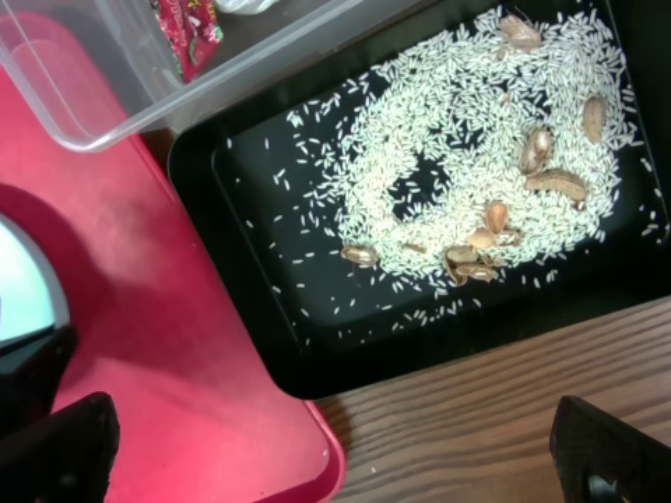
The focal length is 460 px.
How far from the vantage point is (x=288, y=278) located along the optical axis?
0.316 metres

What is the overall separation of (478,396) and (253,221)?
19.9cm

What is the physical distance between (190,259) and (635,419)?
32.5cm

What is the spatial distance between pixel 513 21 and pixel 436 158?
0.275 ft

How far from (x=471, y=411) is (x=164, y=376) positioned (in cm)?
23.5

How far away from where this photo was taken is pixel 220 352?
342 mm

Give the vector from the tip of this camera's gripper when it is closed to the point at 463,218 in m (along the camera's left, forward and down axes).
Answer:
(-0.080, 0.187, -0.055)

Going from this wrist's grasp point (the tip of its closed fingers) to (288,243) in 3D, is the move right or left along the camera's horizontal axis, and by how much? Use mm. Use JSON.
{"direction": "left", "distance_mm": 31}

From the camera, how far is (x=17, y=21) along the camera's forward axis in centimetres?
20.2

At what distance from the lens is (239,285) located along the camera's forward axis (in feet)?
0.981

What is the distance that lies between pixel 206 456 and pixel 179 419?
1.52 inches

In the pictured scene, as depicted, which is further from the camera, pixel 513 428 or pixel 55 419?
pixel 513 428

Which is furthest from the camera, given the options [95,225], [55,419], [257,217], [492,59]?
[95,225]

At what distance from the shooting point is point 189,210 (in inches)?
10.87

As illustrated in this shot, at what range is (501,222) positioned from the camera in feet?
0.904

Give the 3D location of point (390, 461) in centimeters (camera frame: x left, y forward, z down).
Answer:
(-4.2, 34.6, 16.1)

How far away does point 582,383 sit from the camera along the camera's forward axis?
0.303 metres

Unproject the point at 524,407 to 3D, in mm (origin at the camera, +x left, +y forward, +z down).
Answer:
(-132, 315, 109)

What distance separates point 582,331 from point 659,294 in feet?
0.183

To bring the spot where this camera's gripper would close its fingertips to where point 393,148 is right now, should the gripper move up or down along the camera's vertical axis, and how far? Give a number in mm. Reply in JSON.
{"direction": "up", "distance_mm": 98}

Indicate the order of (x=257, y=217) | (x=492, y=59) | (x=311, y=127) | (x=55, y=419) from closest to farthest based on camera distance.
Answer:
(x=55, y=419) < (x=492, y=59) < (x=311, y=127) < (x=257, y=217)

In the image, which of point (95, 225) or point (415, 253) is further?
point (95, 225)

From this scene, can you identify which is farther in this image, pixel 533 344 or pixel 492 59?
pixel 533 344

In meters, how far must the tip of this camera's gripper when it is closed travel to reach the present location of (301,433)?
0.279

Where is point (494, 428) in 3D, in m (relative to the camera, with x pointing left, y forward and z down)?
(-0.114, 0.324, 0.127)

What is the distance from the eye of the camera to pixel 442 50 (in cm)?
25.9

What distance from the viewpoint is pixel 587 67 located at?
24.9cm
